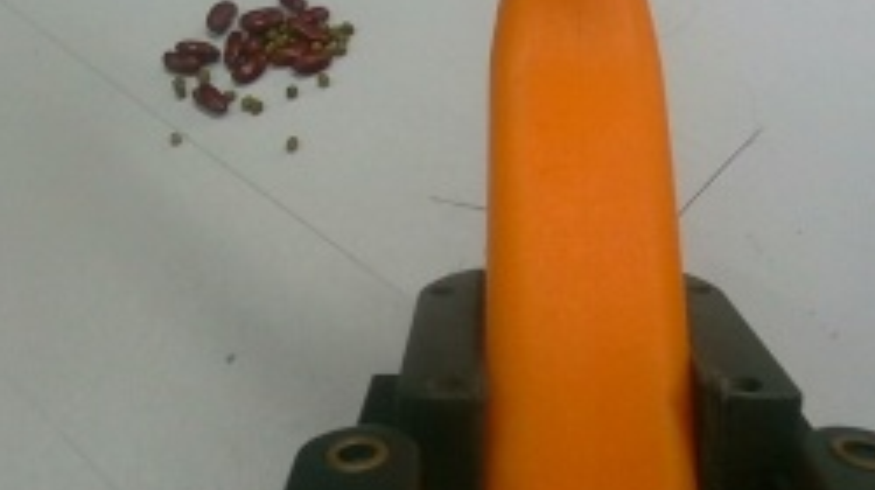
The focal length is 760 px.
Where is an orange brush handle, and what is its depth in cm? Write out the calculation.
Position in the image: (593, 309)
Endpoints: (486, 294), (685, 288)
Apparent size = sqrt((685 - 486)^2 + (294 - 288)^2) = 199 px
Real size: about 2.4 cm
Depth = focal length * real size / apparent size = 760 * 2.4 / 199 = 9.2 cm
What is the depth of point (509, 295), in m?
0.090
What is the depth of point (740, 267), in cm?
23.5
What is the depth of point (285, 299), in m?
0.227
